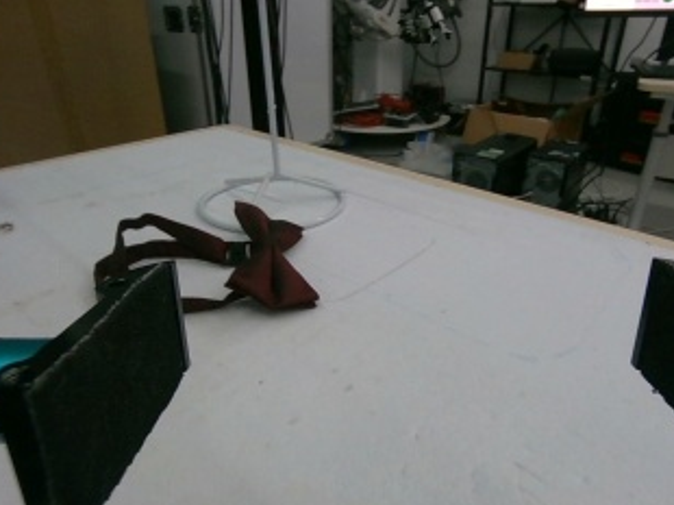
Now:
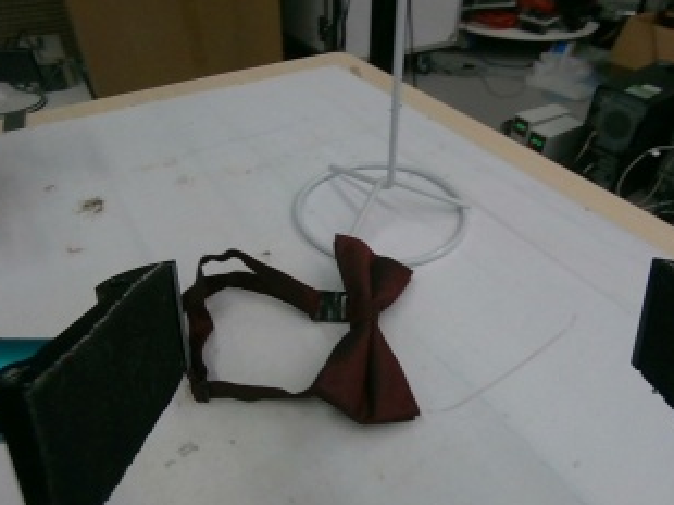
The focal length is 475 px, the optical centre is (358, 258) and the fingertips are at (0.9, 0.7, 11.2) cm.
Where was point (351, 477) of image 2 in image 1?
[267, 344]
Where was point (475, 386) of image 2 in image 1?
[362, 284]
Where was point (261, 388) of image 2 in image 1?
[185, 301]
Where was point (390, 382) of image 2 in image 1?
[291, 279]
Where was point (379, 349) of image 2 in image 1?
[280, 262]
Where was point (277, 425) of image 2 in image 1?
[201, 326]
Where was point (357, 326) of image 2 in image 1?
[261, 250]
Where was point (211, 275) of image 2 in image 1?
[130, 245]
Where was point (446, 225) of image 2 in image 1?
[328, 205]
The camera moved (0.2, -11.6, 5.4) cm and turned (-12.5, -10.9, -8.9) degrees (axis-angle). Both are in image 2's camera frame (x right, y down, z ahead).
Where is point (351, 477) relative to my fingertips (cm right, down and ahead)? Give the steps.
In image 1: (267, 344)
Lens distortion: small
With the camera's turn undone = (267, 344) rotated by (12.5, 10.9, 8.9) degrees = (355, 231)
Parallax in y = 231 − 477 = -246 px
Pixels from centre = 231 − 258 = -27 px
Depth = (focal length × move down − pixels from centre × move ahead) / parallax = (475 × (-11.6) − (-27) × 5.4) / (-246) = (-5510 − (-145.8)) / (-246) = -5364.2 / (-246) = 21.8 cm
Right of the camera = (x − centre x) × depth / focal length = (351 − 358) × 21.8 / 475 = -0.3 cm
Down from the camera = (y − centre y) × depth / focal length = (477 − 258) × 21.8 / 475 = 10.1 cm
Offset = (right, down, depth) − fingertips = (-0.3, 10.1, 21.8) − (0.9, 0.7, 11.2) = (-1.2, 9.4, 10.6) cm
Is that point where the fingertips would close? no
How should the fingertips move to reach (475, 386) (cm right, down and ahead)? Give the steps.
In image 1: (362, 284)
Lens distortion: small
With the camera's turn undone = (362, 284) rotated by (12.5, 10.9, 8.9) degrees = (458, 187)
Parallax in y = 187 − 386 = -199 px
Pixels from centre = 187 − 258 = -71 px
Depth = (focal length × move down − pixels from centre × move ahead) / parallax = (475 × (-11.6) − (-71) × 5.4) / (-199) = (-5510 − (-383.4)) / (-199) = -5126.6 / (-199) = 25.8 cm
Right of the camera = (x − centre x) × depth / focal length = (475 − 358) × 25.8 / 475 = 6.4 cm
Down from the camera = (y − centre y) × depth / focal length = (386 − 258) × 25.8 / 475 = 7.0 cm
Offset = (right, down, depth) − fingertips = (6.4, 7.0, 25.8) − (0.9, 0.7, 11.2) = (5.5, 6.3, 14.6) cm
Is that point where the fingertips would close? no
